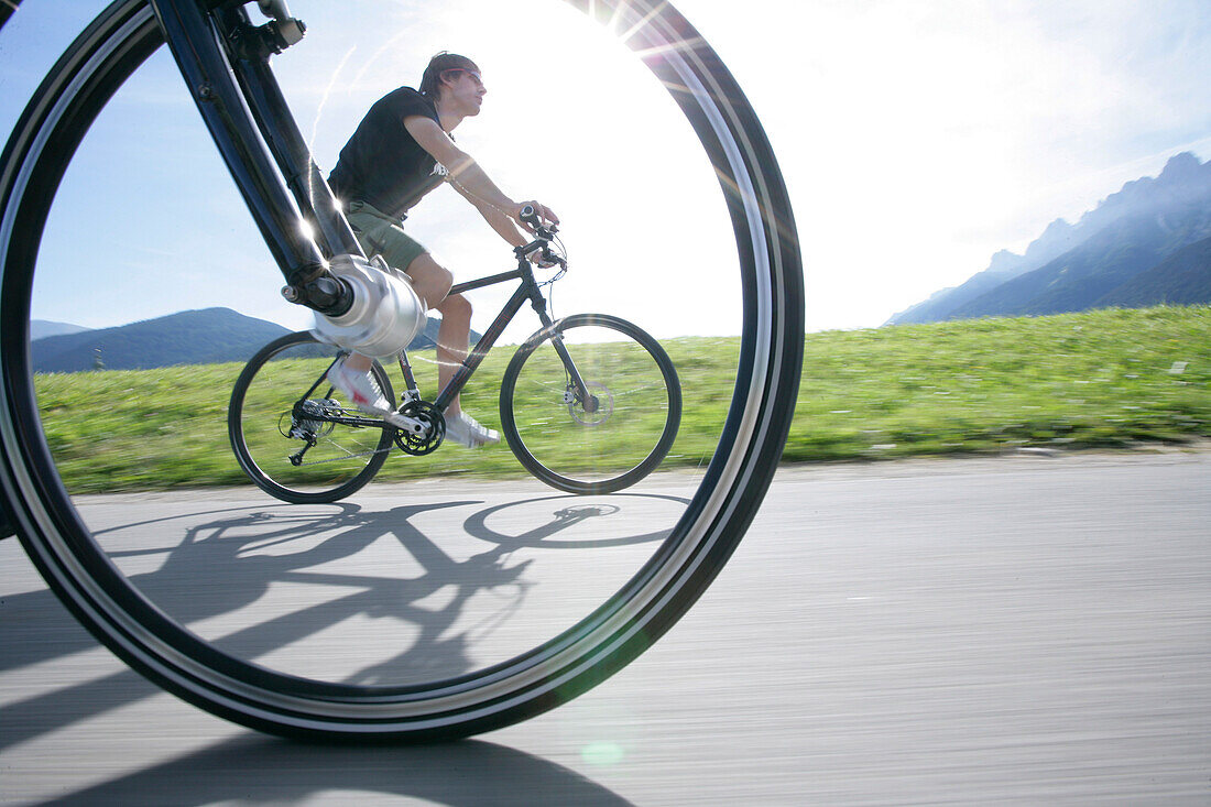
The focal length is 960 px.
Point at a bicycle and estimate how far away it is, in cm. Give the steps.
Position in the image: (536, 401)
Opposite edges: (228, 426), (675, 380)
Span in the image = sqrt((675 - 228)**2 + (426 - 380)**2) = 449 px
True span ~ 180.4 cm
Depth = focal length * true span / span in the image = 960 * 180.4 / 449 = 385.7 cm
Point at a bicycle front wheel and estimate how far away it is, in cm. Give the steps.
Position in the image: (595, 416)
Opposite edges: (500, 423), (679, 386)
Span in the image = sqrt((679 - 500)**2 + (423 - 386)**2) = 183 px
True span ~ 72.7 cm
Depth = focal length * true span / span in the image = 960 * 72.7 / 183 = 381.4 cm
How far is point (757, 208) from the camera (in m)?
1.712
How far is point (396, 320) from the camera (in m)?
1.806
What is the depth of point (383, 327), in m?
1.783
